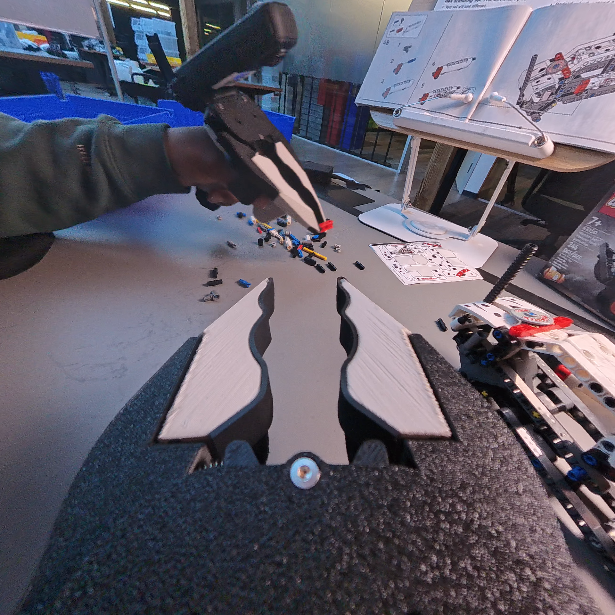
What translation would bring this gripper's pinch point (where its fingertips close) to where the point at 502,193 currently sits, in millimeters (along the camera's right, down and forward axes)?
(2523, -1458, 3193)

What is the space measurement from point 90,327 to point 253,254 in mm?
192

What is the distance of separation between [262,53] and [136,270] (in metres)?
0.240

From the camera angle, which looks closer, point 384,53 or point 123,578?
point 123,578

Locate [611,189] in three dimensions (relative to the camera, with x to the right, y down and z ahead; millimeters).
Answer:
(369, -143, 313)

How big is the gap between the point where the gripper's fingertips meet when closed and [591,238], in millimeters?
413

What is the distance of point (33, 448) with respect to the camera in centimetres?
15.4

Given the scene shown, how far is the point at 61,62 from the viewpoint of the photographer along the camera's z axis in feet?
6.147

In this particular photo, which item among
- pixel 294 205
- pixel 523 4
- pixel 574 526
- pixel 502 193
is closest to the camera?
pixel 574 526

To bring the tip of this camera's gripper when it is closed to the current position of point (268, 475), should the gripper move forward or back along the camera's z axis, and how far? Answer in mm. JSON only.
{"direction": "back", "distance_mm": 102}

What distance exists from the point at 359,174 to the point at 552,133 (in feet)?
11.842

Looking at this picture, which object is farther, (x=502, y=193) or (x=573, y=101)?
(x=502, y=193)

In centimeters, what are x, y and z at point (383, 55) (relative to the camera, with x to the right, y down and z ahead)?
(12.1, -39.9, 40.8)

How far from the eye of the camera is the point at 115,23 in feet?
13.016

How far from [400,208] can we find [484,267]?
0.662 ft

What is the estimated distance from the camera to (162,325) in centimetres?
23.8

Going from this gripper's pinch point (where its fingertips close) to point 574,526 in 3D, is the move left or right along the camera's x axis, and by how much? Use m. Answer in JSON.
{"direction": "right", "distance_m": 0.163}

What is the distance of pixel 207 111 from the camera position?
232 mm

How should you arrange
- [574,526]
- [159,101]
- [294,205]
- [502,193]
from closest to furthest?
[574,526]
[294,205]
[159,101]
[502,193]

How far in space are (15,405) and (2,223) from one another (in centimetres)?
20.6

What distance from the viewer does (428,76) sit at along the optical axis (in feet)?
1.210

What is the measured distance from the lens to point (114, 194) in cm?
28.9

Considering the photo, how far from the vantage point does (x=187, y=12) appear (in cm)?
397.5

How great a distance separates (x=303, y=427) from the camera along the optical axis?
0.183 m

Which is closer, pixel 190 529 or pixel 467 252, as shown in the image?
pixel 190 529

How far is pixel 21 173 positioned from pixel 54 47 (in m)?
3.036

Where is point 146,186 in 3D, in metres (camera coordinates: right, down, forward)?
(-0.183, -0.137, 0.294)
